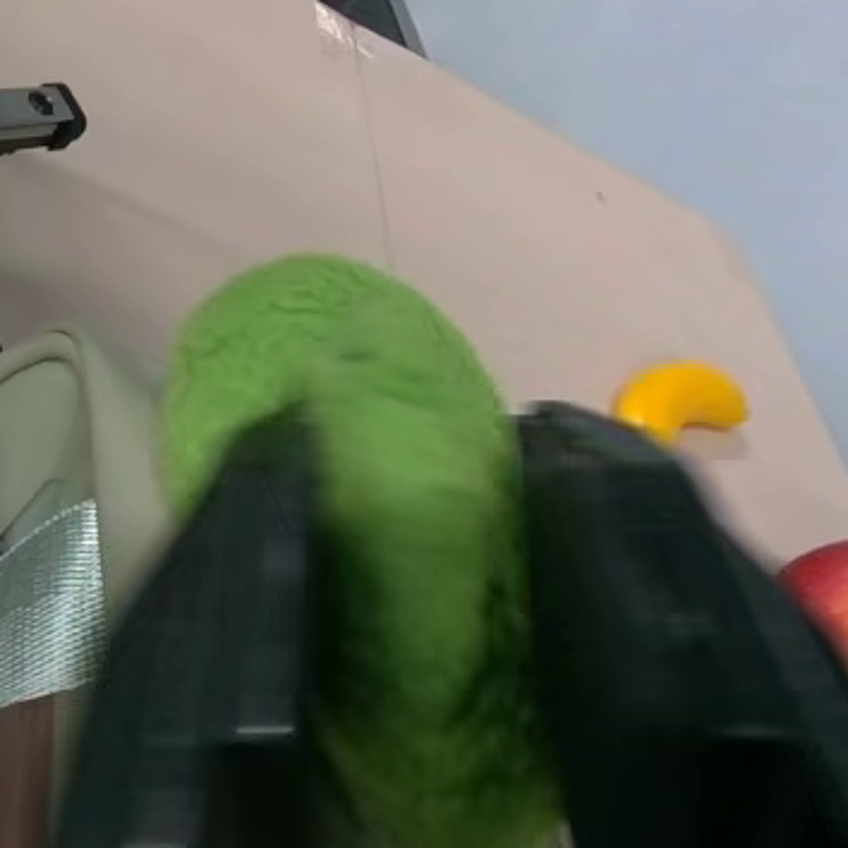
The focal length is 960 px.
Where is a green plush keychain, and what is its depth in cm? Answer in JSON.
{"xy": [422, 715], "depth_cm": 7.7}
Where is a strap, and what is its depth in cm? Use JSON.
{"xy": [17, 638], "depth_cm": 12.3}
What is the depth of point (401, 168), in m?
0.517
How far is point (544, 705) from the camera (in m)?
0.076
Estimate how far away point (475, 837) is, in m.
0.078
